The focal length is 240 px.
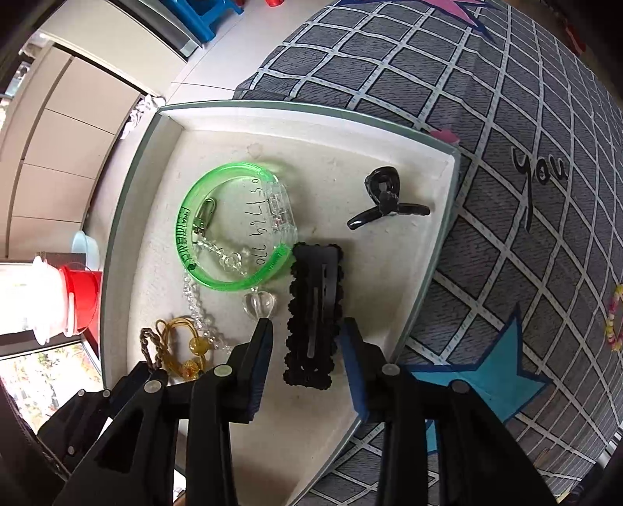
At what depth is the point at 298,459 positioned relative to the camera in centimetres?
13.4

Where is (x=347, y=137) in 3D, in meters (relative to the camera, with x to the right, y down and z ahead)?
(0.023, -0.070, 0.115)

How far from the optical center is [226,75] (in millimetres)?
792

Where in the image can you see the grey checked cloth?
(541, 171)

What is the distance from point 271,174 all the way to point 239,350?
0.304 ft

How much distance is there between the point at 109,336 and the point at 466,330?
275 millimetres

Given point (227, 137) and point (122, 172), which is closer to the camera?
point (227, 137)

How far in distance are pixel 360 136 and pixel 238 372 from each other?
12.3 cm

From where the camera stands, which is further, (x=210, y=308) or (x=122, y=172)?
(x=122, y=172)

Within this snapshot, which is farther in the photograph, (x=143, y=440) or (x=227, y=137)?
(x=227, y=137)

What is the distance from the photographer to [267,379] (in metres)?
0.138

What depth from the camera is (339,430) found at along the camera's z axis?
0.125m

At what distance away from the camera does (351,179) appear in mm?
125

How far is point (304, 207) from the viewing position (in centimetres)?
13.2

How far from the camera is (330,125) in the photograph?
110 mm

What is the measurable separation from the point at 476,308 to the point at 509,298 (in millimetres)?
26

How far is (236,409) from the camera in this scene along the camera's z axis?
0.216ft

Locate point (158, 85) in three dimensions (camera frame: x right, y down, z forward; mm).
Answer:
(-815, -1002, 849)
